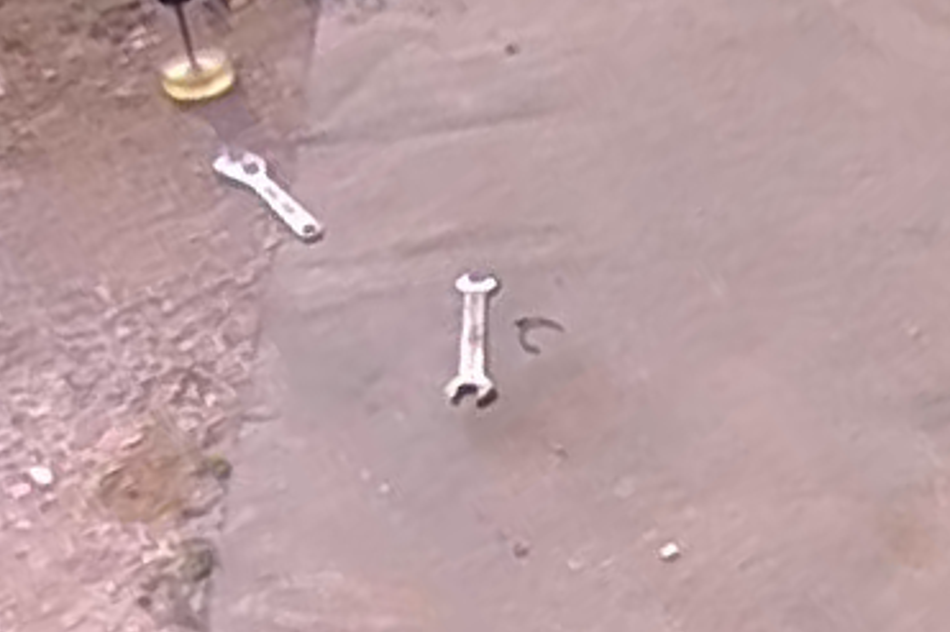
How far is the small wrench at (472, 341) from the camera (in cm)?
133.3
